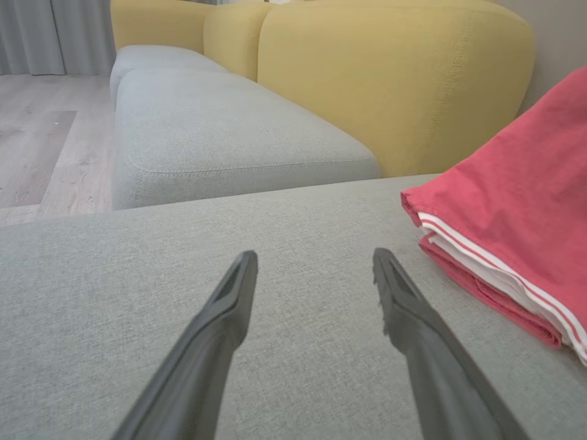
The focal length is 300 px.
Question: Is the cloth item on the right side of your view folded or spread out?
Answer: Folded

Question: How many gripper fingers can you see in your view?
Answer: Two

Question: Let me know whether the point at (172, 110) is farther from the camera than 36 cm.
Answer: yes

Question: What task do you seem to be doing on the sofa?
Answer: Handling a piece of cloth

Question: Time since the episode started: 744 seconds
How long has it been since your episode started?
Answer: 744 seconds

